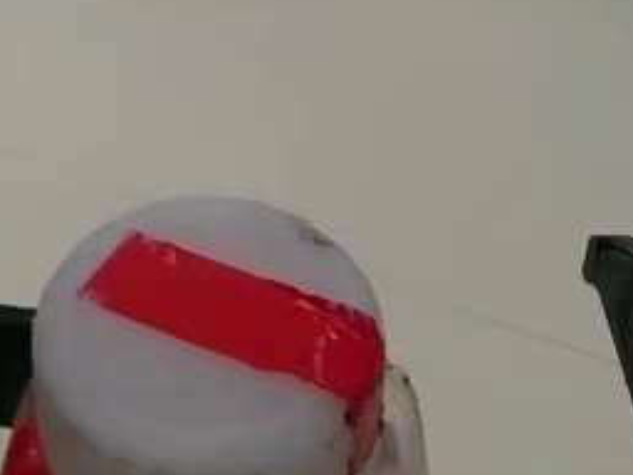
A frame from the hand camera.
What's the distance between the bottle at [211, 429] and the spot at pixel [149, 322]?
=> Roughly 1.5 centimetres in a straight line.
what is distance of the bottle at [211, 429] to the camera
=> Roughly 10.1 centimetres.
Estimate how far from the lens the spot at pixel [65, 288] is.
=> Somewhere near 11.2 centimetres.
